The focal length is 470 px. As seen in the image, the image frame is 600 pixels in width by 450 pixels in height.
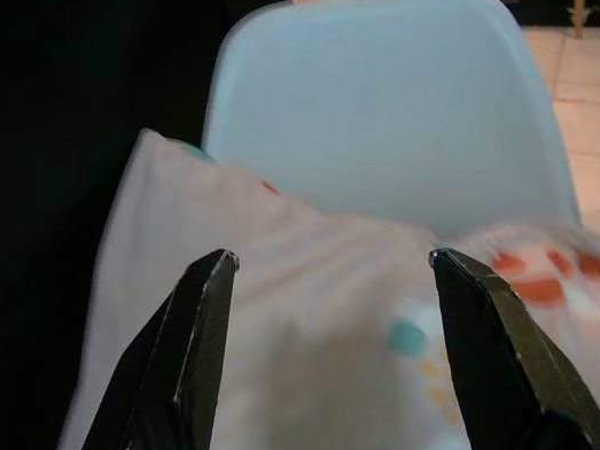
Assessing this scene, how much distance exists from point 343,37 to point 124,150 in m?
0.219

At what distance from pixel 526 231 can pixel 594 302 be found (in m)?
0.069

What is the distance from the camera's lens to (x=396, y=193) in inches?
16.30

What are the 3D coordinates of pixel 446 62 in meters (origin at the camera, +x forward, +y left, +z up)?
(0.383, -0.123, 0.136)

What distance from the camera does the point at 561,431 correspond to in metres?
0.067

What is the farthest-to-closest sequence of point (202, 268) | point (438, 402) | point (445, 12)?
point (445, 12), point (438, 402), point (202, 268)

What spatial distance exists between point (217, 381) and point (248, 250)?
0.234 m

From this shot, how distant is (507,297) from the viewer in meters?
0.086

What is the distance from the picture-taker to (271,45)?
0.405 m

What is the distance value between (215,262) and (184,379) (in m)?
0.031

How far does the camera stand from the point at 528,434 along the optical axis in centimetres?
7.0

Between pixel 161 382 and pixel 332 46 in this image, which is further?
pixel 332 46

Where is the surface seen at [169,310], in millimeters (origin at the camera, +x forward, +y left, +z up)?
(85, 23, -15)

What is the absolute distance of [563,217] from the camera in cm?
37.4

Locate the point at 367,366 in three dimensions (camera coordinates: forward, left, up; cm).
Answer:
(27.6, -3.9, -8.2)

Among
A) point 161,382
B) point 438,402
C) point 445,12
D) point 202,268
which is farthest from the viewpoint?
point 445,12

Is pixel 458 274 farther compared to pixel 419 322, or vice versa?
pixel 419 322

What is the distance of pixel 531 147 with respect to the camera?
37.7 centimetres

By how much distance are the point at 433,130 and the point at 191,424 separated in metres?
0.365

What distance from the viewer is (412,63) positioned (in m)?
0.390

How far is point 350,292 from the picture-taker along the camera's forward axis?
0.989 feet

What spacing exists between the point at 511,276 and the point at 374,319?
0.096m

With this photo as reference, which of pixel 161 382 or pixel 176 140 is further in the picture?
pixel 176 140
